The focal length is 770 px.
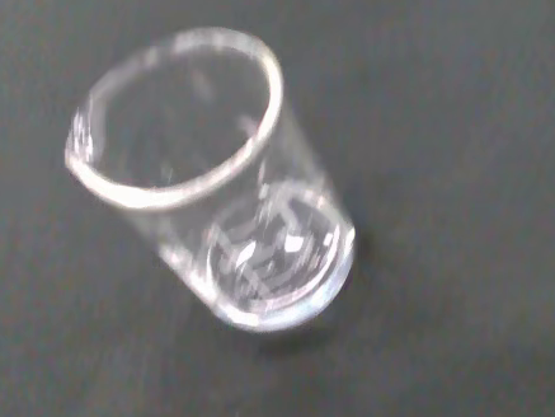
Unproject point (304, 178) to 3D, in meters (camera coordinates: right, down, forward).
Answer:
(0.009, -0.010, 0.250)

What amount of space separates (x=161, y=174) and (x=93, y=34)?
19.5cm

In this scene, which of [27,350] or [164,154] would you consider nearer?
[164,154]

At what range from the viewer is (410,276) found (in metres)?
0.289

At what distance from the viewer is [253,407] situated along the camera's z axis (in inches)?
11.03

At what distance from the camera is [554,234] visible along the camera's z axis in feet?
0.922

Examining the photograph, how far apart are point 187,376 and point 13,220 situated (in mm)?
129

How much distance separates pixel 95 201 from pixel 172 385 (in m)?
0.105

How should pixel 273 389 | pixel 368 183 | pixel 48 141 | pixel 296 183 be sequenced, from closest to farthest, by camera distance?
pixel 296 183, pixel 273 389, pixel 368 183, pixel 48 141

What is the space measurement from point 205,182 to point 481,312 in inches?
4.59

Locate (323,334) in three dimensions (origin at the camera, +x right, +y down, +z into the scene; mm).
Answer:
(17, 47, 287)

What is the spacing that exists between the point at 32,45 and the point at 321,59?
17.4cm

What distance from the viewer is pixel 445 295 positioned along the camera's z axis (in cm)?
28.1

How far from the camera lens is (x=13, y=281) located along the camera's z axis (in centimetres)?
34.9

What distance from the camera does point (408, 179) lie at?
31.4 cm

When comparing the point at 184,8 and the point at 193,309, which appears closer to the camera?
the point at 193,309

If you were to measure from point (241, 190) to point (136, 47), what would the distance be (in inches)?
8.39

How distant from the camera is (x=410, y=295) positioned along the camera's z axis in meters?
0.285

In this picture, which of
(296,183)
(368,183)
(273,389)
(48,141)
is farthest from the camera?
(48,141)

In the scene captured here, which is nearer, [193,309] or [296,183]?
[296,183]

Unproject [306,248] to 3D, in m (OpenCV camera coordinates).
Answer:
(0.010, 0.014, 0.266)

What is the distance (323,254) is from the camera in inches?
10.84

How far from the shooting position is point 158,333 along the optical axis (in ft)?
1.018
